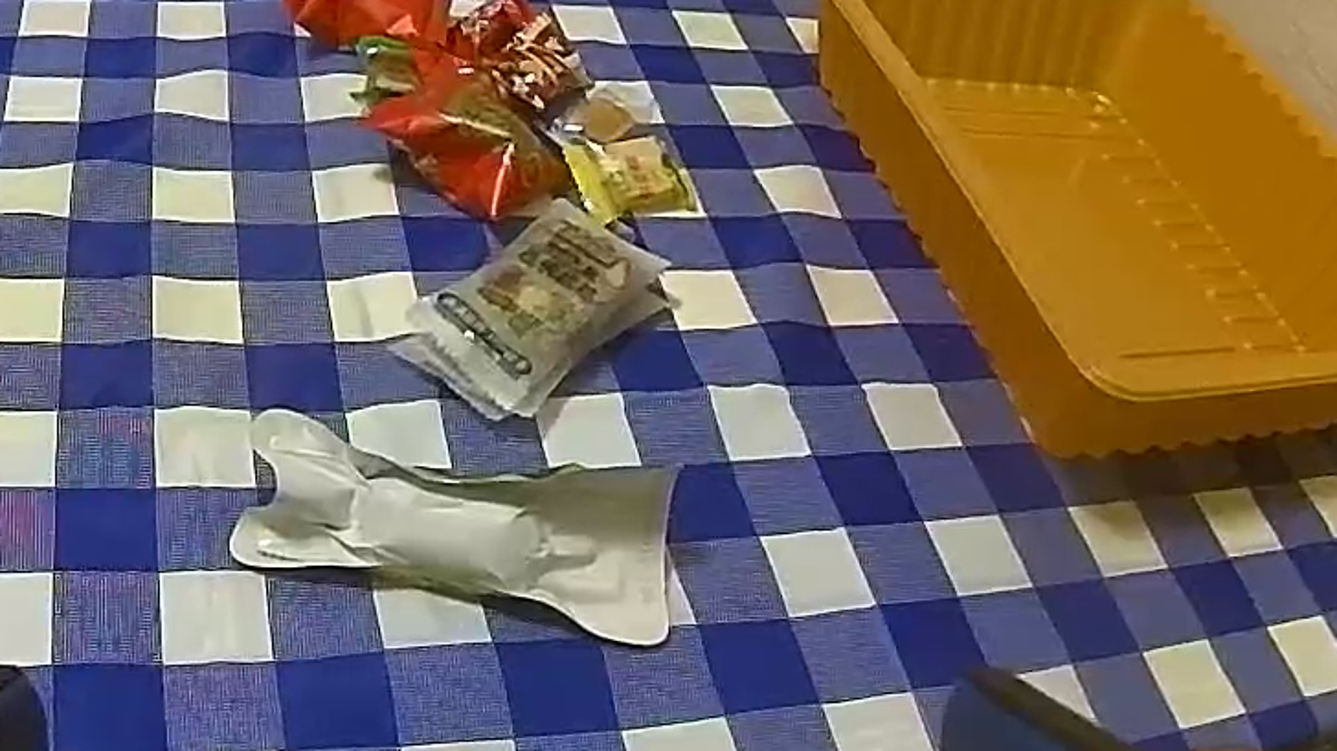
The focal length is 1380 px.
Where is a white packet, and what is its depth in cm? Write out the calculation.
Location: (467, 529)
Endpoints: (268, 500), (669, 560)
Span in the image = sqrt((669 - 268)^2 + (560 - 500)^2) = 405 px
Physical span ≈ 10.9 cm
Distance from the camera = focal length * physical span / span in the image = 1380 * 10.9 / 405 = 37.1 cm
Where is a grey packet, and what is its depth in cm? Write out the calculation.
Location: (537, 311)
Endpoints: (489, 260), (578, 365)
Span in the image = sqrt((578 - 489)^2 + (365 - 260)^2) = 138 px
Physical span ≈ 4.3 cm
Distance from the camera = focal length * physical span / span in the image = 1380 * 4.3 / 138 = 43.0 cm
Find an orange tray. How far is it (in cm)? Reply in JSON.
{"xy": [1247, 381], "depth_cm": 37.2}
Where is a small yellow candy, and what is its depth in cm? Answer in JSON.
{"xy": [632, 177], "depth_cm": 48.2}
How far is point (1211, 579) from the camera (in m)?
0.399
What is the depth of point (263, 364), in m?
0.410
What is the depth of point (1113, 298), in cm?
49.8
